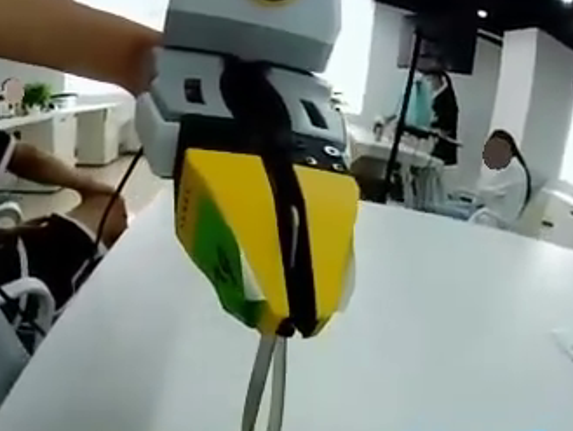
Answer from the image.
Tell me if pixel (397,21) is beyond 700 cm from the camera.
no
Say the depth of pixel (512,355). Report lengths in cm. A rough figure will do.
about 33 cm
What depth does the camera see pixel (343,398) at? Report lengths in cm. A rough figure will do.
about 25 cm
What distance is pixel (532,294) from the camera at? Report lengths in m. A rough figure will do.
about 0.50 m
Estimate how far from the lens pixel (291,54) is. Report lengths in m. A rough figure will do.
about 0.16 m
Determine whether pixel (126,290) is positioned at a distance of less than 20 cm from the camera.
no
